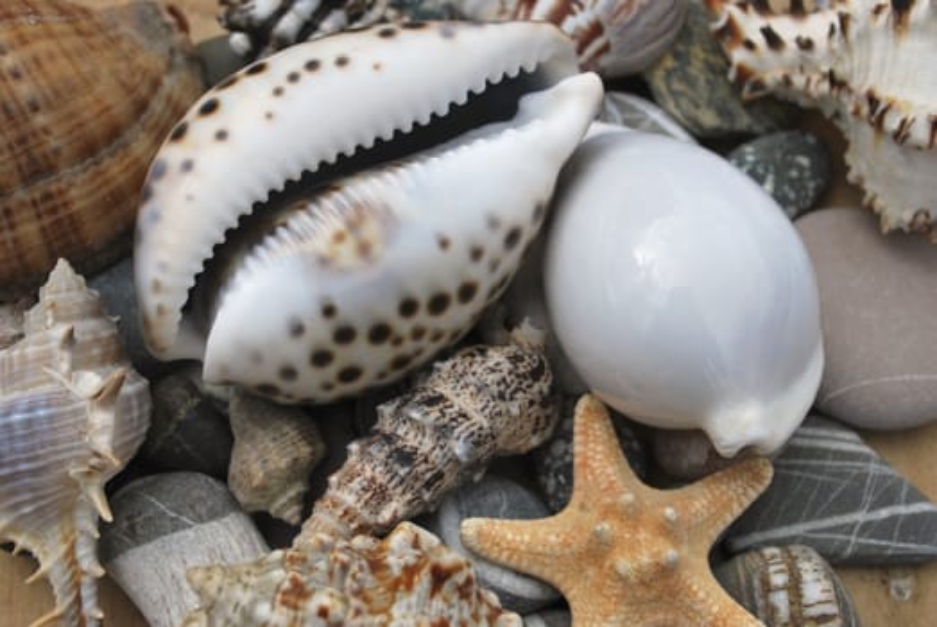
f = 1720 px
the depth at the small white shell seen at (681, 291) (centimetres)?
24.9
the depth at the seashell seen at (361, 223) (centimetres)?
24.9
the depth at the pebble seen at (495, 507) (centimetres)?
26.4
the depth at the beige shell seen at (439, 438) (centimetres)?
25.5
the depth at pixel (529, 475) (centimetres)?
27.8
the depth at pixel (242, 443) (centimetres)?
26.2
